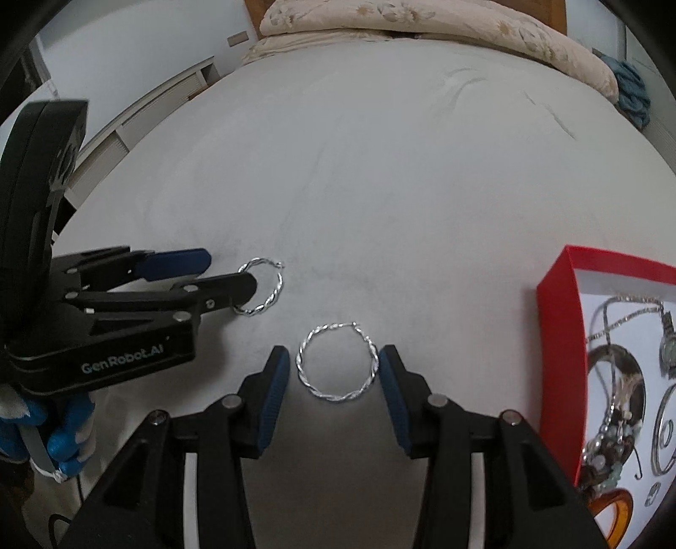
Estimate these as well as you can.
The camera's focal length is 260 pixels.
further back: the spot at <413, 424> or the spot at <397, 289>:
The spot at <397, 289>
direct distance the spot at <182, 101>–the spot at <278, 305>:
188 centimetres
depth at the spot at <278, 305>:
14 centimetres
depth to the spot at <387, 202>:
17 centimetres
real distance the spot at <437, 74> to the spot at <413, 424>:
52 centimetres
